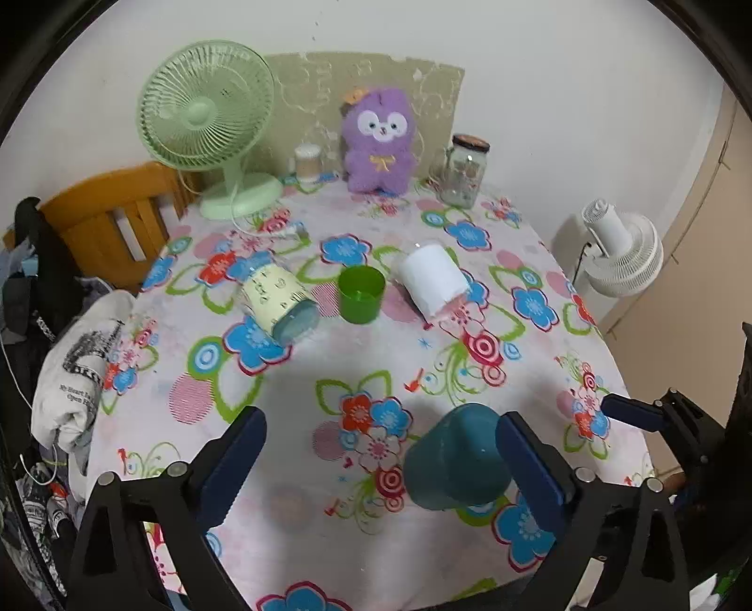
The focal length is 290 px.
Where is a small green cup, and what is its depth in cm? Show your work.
Position in the image: (361, 285)
Opposite edges: (361, 265), (361, 324)
Span in the image = 324 - 265 = 59 px
True span ≈ 6.7 cm
Distance from the camera = focal length · true span / span in the image = 290 · 6.7 / 59 = 32.9 cm
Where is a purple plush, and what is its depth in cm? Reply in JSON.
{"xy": [379, 126], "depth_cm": 43.7}
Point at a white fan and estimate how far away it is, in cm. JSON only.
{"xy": [620, 262], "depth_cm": 57.5}
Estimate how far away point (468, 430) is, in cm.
15.6
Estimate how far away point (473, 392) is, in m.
0.291
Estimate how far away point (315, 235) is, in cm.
42.7
